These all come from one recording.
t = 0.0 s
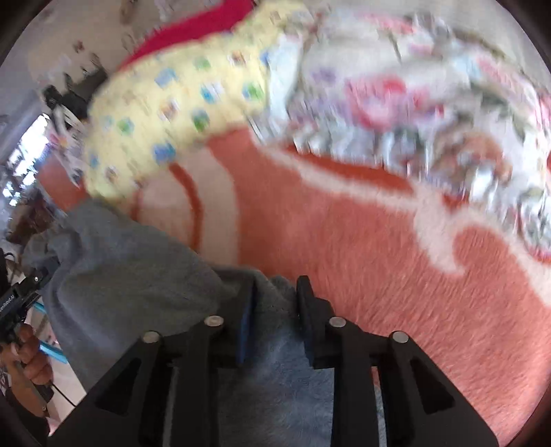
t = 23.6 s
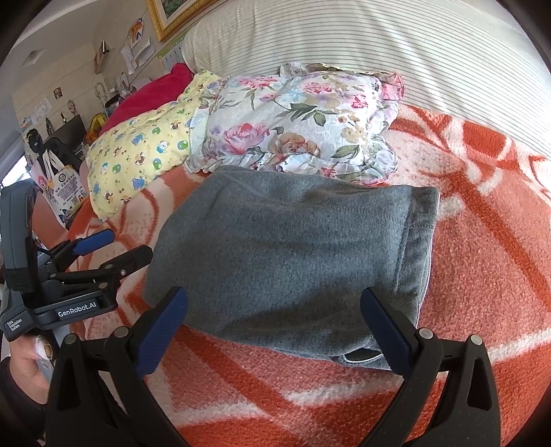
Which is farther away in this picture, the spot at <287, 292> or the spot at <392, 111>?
I think the spot at <392, 111>.
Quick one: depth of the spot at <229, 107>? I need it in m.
The depth is 0.409 metres.
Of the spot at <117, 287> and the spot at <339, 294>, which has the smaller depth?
The spot at <117, 287> is closer.
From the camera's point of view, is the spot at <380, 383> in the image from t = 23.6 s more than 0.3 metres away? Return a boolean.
false
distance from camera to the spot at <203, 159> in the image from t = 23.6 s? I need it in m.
The camera is 0.464 metres from the spot at <203, 159> in the image from t = 23.6 s.
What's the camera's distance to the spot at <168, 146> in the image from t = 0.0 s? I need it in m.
0.250 metres, roughly.
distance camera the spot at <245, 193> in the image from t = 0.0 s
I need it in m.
About 0.234 metres.
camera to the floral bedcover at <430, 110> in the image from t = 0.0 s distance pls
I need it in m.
Depth: 0.155 metres.
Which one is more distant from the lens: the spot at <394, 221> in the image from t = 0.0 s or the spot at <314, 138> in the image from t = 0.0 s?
The farther one is the spot at <314, 138> in the image from t = 0.0 s.
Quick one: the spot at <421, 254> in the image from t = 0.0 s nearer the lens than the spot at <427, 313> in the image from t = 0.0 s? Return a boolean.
false
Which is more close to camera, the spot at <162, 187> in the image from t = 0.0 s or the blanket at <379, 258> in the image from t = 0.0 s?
The blanket at <379, 258> in the image from t = 0.0 s is closer to the camera.
